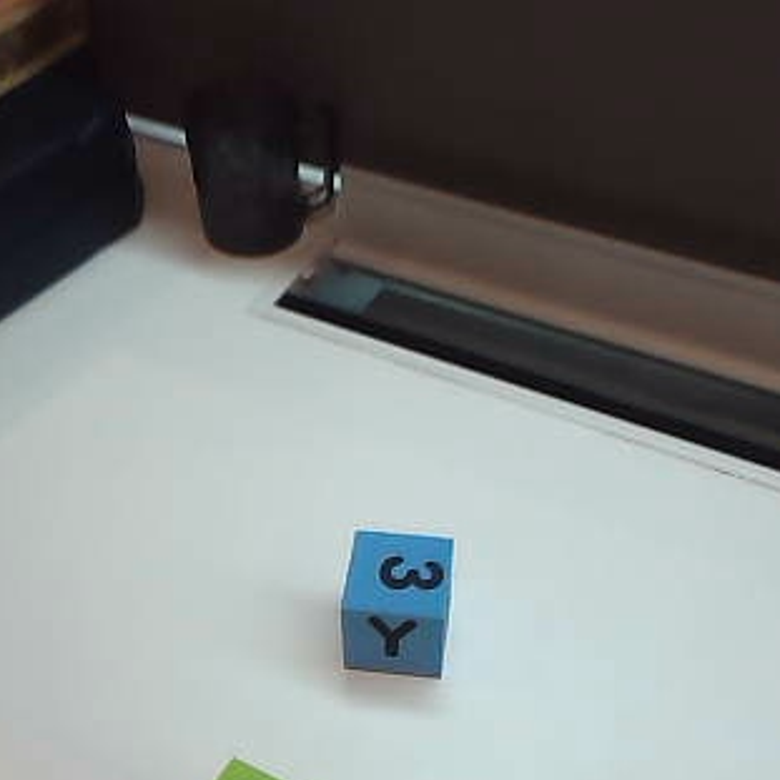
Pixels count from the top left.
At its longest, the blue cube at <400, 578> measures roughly 6.9 centimetres.
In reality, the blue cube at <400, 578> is 4.9 centimetres wide.
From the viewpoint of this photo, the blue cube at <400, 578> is 55.4 centimetres away.
